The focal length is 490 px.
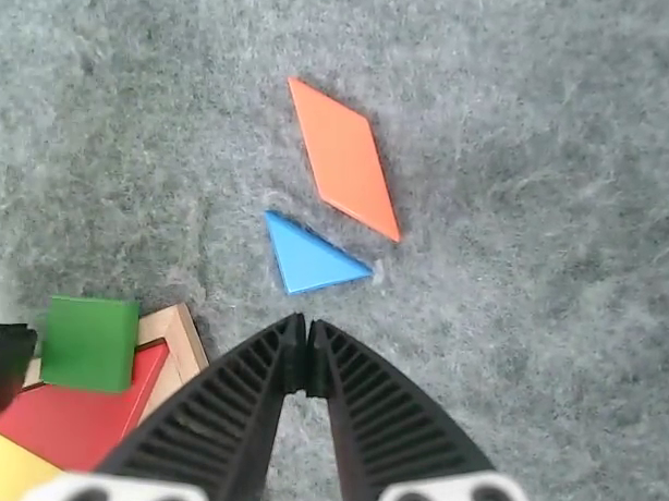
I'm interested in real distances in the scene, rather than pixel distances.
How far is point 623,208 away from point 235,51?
0.161 metres

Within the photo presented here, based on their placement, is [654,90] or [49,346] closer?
[654,90]

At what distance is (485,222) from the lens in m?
0.187

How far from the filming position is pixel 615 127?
179mm

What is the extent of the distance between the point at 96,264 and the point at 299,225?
9.0 cm

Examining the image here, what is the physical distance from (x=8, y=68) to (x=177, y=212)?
101mm

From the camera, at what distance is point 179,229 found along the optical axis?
20.4 cm

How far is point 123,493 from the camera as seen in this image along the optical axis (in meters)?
0.072

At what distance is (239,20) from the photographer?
200 millimetres

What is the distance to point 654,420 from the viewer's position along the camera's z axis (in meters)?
0.179

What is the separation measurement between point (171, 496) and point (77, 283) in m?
0.165

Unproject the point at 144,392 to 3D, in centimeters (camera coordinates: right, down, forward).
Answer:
(-7.7, 5.8, 20.1)

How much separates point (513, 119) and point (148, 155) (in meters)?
0.146

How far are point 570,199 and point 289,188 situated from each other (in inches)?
4.21

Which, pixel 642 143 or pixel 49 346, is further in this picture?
pixel 49 346

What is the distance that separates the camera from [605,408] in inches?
7.16

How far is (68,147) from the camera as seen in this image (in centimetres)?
21.2

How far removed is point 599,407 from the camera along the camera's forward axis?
0.598 feet

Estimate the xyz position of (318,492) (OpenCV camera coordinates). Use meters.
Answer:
(-0.006, 0.098, 0.198)

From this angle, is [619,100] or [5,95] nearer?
[619,100]

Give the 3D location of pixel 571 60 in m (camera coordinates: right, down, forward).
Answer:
(0.087, -0.070, 0.181)
